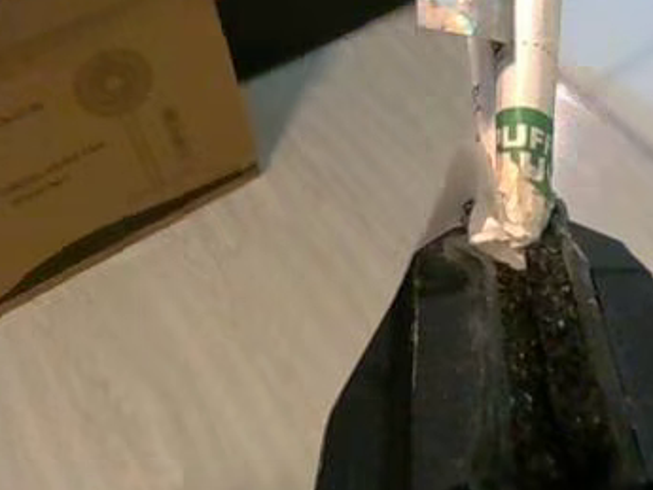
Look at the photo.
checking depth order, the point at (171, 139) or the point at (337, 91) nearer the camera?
In the comparison between the point at (171, 139) and the point at (337, 91), the closer to the camera is the point at (171, 139).
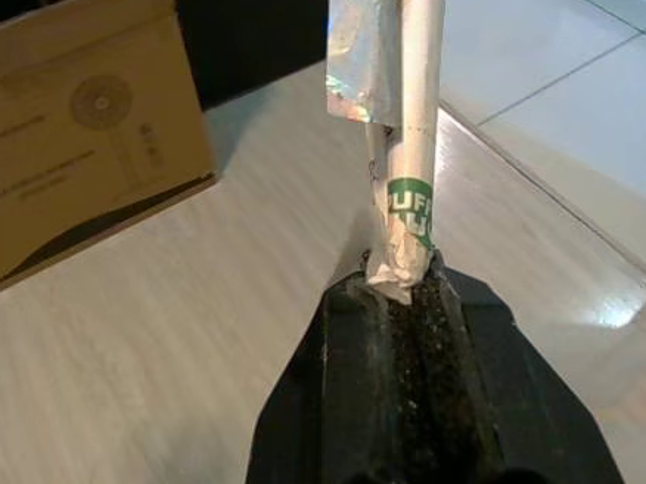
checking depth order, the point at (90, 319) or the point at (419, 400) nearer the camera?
In the comparison between the point at (90, 319) and the point at (419, 400), the closer to the camera is the point at (419, 400).
